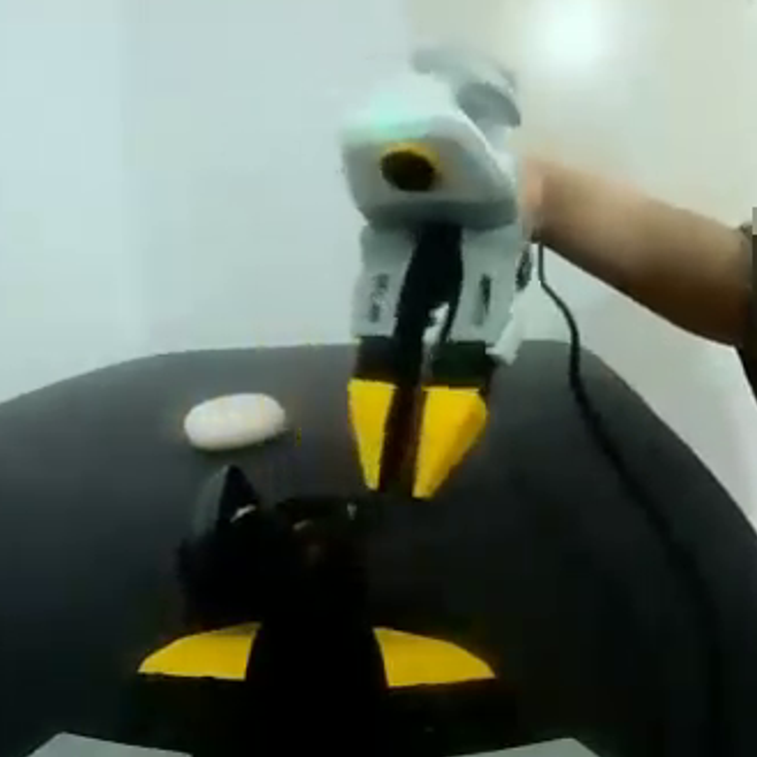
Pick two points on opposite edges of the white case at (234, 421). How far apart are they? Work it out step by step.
True span ≈ 6.5 cm
Edge pixels: (184, 428), (287, 415)
Apparent span = √((287 - 184)² + (428 - 415)²) = 104 px
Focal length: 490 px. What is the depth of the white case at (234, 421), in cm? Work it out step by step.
Depth = focal length · true span / apparent span = 490 · 6.5 / 104 = 30.6 cm
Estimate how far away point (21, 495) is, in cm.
25.0
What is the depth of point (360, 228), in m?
0.636
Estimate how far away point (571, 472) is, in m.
0.214
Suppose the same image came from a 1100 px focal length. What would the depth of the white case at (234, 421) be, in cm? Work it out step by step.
Depth = focal length · true span / apparent span = 1100 · 6.5 / 104 = 68.8 cm
